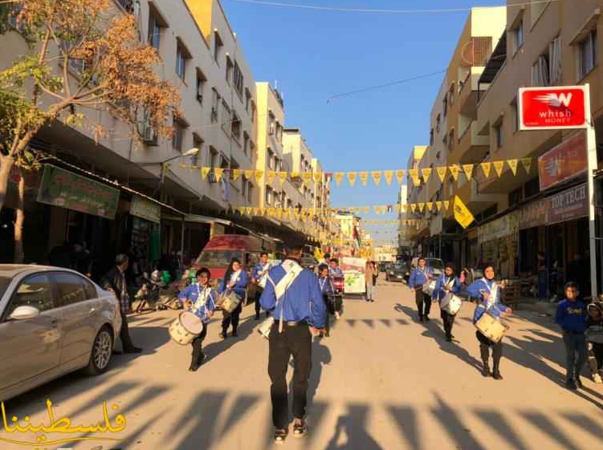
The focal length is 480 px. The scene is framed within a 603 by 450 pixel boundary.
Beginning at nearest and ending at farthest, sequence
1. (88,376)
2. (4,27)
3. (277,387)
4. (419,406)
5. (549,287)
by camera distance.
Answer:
(277,387) → (419,406) → (88,376) → (4,27) → (549,287)

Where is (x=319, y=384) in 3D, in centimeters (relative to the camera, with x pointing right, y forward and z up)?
(24, 620, -205)

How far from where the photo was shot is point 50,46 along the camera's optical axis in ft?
37.1

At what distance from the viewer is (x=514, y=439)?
14.3 ft

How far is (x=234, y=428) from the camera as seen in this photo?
177 inches

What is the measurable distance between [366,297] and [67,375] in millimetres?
14272

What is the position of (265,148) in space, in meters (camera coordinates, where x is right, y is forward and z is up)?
(-3.01, 40.24, 6.34)

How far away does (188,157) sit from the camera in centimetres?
2193

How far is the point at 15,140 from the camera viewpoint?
24.5 ft

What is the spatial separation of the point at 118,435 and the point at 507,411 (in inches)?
155

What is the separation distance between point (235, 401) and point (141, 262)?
1534 cm

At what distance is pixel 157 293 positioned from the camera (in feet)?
50.5

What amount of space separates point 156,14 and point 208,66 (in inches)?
279

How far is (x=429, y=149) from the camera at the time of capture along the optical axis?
46861 mm

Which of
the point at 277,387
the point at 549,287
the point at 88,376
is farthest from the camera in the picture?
the point at 549,287

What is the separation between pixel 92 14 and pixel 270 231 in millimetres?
37699

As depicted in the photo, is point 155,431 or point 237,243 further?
point 237,243

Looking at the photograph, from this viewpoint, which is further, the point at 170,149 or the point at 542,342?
the point at 170,149

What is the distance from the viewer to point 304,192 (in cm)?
6176

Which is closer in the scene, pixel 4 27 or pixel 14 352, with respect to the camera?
pixel 14 352

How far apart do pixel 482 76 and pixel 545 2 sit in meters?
9.06

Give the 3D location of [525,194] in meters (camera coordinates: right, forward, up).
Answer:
(9.75, 21.05, 1.33)

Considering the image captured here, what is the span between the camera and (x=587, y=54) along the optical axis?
13214 millimetres
